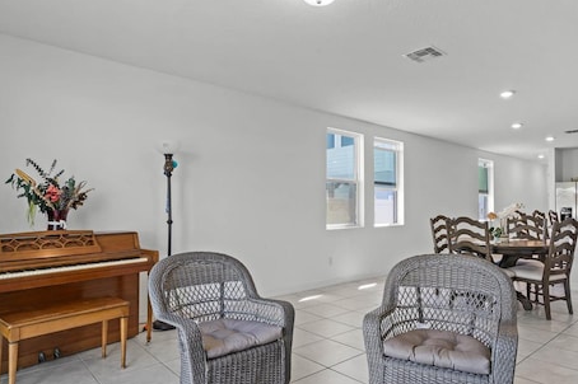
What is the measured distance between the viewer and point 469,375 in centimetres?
181

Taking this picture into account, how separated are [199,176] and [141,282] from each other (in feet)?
4.02

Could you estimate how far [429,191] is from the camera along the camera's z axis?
24.8 feet

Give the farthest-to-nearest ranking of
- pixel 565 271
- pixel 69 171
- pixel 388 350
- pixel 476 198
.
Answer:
pixel 476 198 > pixel 565 271 > pixel 69 171 > pixel 388 350

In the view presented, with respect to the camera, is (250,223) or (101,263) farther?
(250,223)

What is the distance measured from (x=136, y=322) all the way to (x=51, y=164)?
1519 millimetres

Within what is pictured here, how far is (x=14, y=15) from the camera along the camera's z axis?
114 inches

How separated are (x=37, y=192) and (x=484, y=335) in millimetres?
3083

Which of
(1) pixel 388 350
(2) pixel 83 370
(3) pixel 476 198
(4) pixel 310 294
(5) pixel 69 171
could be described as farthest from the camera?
(3) pixel 476 198

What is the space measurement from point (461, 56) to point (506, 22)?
0.65 metres

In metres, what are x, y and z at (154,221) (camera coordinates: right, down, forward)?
(-1.31, 0.29, 3.99)

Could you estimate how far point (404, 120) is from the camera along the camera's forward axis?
20.0 feet

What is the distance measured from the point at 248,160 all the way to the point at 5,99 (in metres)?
2.37

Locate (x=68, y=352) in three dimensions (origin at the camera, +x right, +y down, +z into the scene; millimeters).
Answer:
(-1672, 1222, 3098)

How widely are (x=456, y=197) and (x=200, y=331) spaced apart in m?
7.20

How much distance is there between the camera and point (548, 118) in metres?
5.90

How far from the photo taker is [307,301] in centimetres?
477

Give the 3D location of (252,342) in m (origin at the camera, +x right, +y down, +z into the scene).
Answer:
(-0.19, 0.81, 2.19)

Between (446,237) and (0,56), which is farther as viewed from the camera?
(446,237)

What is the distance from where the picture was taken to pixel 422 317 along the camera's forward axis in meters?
2.30

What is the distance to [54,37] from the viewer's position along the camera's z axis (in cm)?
326

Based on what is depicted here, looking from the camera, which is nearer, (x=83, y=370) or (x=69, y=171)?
(x=83, y=370)

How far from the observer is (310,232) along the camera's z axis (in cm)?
543
